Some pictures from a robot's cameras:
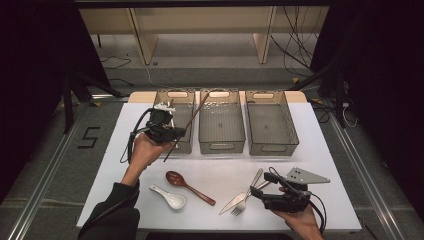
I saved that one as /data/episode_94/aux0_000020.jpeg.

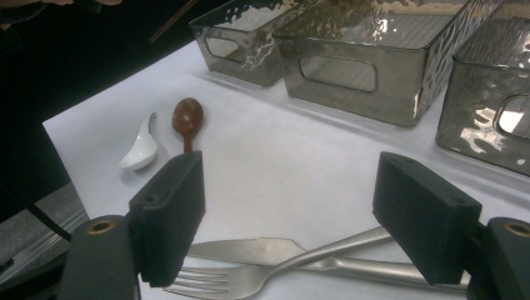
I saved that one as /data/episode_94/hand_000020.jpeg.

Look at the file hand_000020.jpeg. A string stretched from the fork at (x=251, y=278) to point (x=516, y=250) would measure 6 inches.
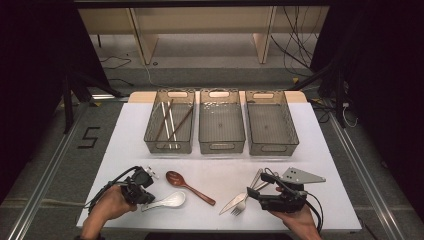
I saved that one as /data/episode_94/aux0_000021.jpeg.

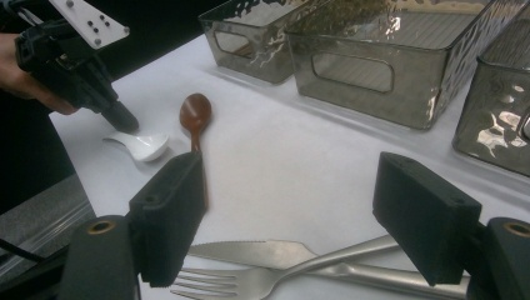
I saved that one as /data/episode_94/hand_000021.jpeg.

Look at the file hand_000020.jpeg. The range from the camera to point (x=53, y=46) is 38 inches.
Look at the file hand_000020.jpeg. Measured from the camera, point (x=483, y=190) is 7 inches away.
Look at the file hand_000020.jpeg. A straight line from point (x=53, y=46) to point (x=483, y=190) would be 50 inches long.
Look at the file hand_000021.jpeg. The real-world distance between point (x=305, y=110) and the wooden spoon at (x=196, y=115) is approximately 5 inches.
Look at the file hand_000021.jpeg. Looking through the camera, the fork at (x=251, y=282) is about 7 inches away.
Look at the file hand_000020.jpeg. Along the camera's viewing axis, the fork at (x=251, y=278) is 7 inches out.
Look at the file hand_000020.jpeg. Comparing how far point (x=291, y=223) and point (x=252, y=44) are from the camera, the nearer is point (x=291, y=223).
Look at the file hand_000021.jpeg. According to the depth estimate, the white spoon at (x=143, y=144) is 12 inches from the camera.
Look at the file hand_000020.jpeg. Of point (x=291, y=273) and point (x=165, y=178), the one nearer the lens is point (x=165, y=178).
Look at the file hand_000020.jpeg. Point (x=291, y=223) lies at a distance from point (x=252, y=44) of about 9 inches.
